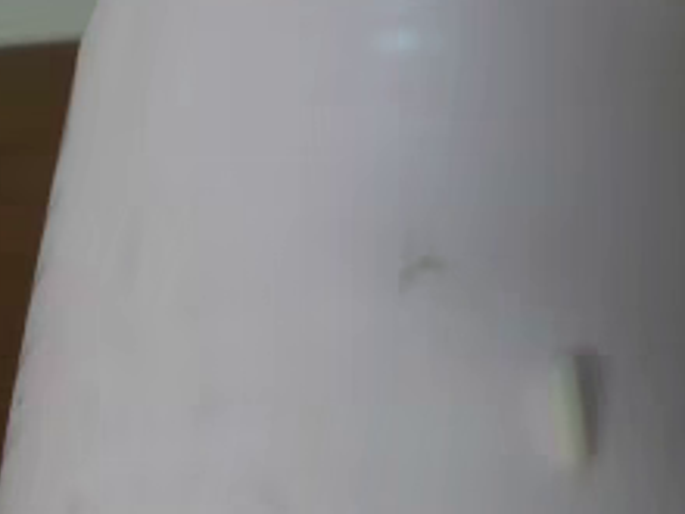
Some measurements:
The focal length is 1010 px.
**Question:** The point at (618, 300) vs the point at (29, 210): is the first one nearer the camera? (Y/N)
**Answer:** Y

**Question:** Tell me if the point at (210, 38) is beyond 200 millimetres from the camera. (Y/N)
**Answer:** N

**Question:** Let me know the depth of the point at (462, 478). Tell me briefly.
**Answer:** The camera is separated from the point at (462, 478) by 63 millimetres.

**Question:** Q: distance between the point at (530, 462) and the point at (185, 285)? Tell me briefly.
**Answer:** As the crow flies, the point at (530, 462) to the point at (185, 285) is 26 millimetres.

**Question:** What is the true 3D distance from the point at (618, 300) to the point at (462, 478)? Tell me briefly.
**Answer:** Measured point to point, the point at (618, 300) and the point at (462, 478) are 17 millimetres apart.

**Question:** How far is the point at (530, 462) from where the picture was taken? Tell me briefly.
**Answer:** The point at (530, 462) sits 63 millimetres from the camera.

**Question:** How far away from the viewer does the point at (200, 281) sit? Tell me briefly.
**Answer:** The camera sees the point at (200, 281) at a depth of 71 millimetres.

